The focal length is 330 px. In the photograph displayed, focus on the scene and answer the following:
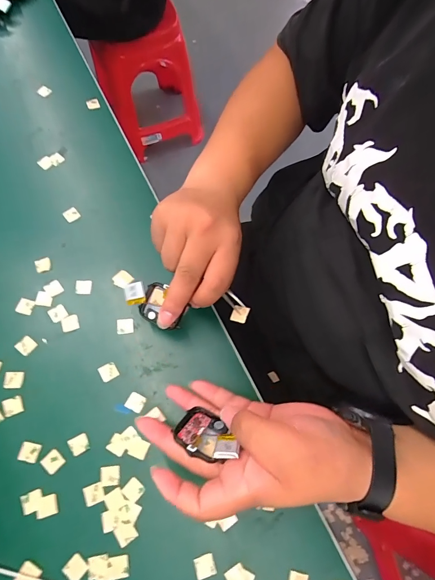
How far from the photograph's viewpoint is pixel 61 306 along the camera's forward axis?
349mm

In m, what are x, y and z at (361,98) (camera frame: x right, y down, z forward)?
(0.117, -0.155, 0.266)

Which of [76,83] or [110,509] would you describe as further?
[76,83]

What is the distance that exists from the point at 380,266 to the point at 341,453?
0.143m

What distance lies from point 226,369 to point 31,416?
0.626ft

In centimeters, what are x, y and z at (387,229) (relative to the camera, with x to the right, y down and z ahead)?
(13.1, -4.6, 25.2)

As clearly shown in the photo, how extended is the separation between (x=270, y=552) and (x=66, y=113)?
551mm

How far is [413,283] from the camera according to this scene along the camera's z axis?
0.242m

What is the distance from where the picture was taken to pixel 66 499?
0.950ft

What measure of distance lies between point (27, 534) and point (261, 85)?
0.491m

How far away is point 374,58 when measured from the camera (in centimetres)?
25.6

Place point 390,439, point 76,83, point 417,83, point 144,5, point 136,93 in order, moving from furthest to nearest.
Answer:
point 136,93 → point 144,5 → point 76,83 → point 390,439 → point 417,83

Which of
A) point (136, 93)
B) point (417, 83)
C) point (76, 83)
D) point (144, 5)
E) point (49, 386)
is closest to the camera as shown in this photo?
point (417, 83)

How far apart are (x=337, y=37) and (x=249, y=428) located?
346 mm

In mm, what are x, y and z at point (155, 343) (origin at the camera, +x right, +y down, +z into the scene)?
(-64, 56, 340)

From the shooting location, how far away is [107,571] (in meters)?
0.272

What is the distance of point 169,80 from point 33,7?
94.4cm

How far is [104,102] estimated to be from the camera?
17.69 inches

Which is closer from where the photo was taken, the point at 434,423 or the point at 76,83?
the point at 434,423

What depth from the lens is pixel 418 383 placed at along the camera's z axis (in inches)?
10.65

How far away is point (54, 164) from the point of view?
412mm

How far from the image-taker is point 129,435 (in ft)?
1.013

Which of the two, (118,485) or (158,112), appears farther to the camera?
(158,112)
